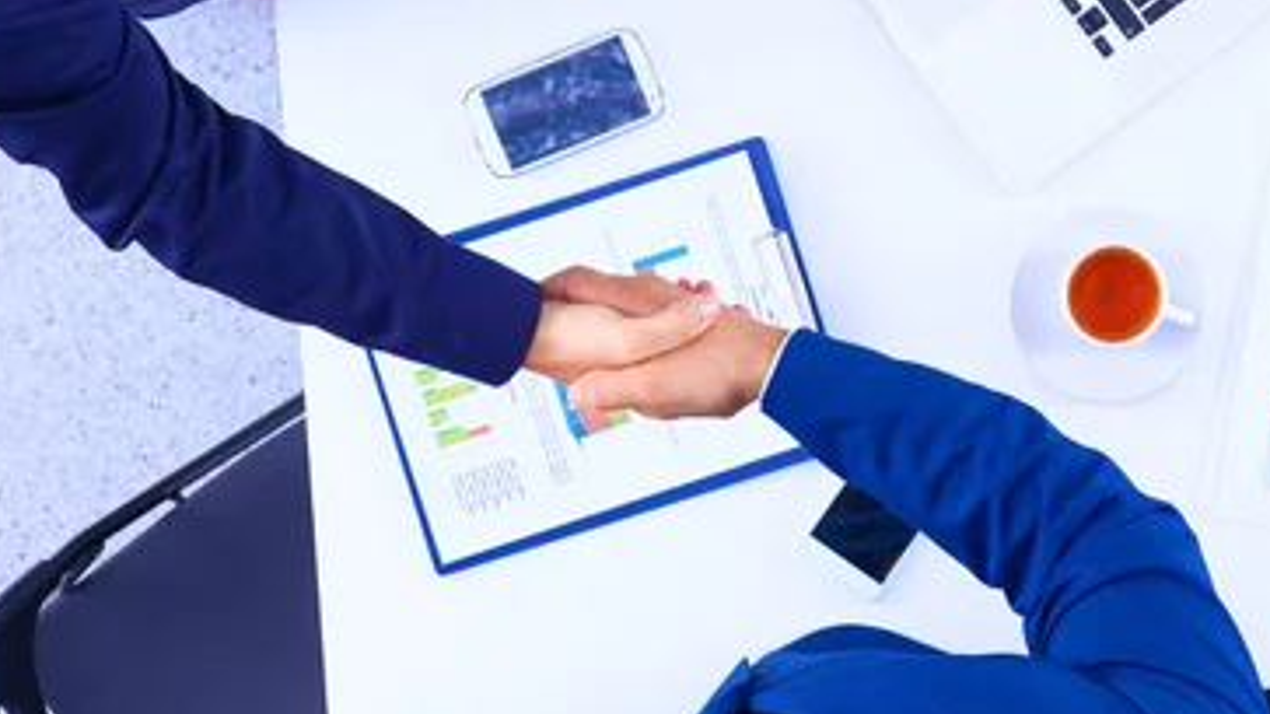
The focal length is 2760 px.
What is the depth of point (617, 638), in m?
1.911
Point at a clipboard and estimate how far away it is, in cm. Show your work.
Location: (537, 414)
Edges: (428, 554), (778, 180)
Size in pixels = sqrt((778 - 428)^2 + (554 - 180)^2) = 512 px
Actual size ≈ 35.5 cm
Depth = focal length * actual size / size in pixels = 2760 * 35.5 / 512 = 191.4 cm
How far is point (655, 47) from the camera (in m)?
1.919
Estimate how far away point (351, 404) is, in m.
1.922
